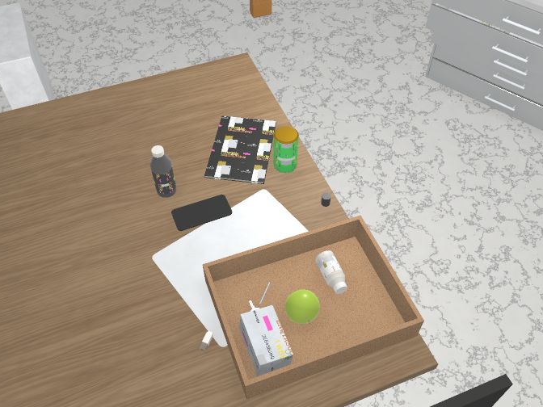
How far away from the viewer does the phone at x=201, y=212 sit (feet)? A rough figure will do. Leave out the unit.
5

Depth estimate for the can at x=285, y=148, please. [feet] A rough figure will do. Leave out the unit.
5

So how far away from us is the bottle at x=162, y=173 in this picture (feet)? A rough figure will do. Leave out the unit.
5

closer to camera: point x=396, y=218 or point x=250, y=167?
point x=250, y=167

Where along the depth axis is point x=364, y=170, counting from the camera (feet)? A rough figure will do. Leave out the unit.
8

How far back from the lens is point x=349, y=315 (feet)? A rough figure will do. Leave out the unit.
4

